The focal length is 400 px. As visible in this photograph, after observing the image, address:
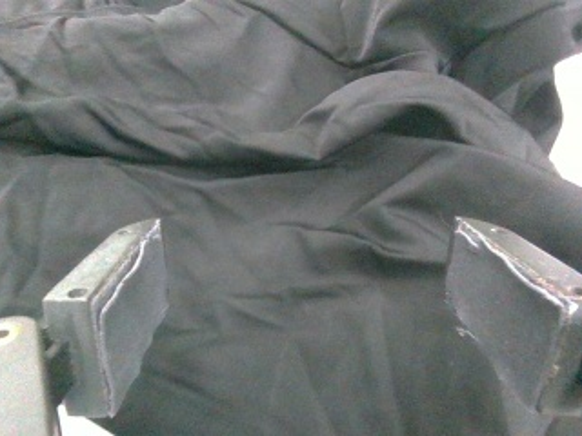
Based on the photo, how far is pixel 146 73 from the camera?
171 millimetres

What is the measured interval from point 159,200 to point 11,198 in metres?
0.050

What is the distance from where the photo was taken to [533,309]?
0.070 m

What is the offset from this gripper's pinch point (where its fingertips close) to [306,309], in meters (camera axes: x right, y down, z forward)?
(0.002, 0.023, 0.017)

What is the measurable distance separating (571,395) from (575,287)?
18 mm

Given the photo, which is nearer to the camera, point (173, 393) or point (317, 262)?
point (173, 393)

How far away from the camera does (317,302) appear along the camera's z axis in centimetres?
13.4

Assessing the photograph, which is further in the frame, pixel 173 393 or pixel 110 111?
pixel 110 111

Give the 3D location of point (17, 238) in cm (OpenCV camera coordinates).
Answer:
(-8.8, 0.7, 12.2)

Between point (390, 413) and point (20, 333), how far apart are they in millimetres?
107

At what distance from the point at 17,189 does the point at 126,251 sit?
0.083 metres

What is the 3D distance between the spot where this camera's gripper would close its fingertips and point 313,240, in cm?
2.0

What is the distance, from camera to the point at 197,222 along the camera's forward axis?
0.436 feet

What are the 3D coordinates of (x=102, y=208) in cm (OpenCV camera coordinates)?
(-6.0, -0.3, 12.3)

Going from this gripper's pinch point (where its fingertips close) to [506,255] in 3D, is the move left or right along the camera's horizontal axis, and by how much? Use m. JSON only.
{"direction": "right", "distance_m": 0.038}

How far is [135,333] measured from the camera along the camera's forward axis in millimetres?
77

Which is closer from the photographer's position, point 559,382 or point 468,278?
point 559,382

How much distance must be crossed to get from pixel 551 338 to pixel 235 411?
8.2 cm

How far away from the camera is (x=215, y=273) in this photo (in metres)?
0.124

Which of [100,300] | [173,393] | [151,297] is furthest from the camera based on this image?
[173,393]

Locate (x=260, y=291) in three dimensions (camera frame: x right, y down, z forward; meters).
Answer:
(-0.010, 0.024, 0.131)

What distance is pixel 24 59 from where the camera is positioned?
0.522 ft

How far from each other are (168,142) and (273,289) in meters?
0.068

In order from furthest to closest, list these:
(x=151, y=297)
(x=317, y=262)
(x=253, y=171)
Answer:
1. (x=253, y=171)
2. (x=317, y=262)
3. (x=151, y=297)

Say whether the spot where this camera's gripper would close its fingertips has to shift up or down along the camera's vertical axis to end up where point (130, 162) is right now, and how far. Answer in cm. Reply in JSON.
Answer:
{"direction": "up", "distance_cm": 2.9}

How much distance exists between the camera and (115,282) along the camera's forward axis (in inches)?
2.70

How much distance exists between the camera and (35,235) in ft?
0.399
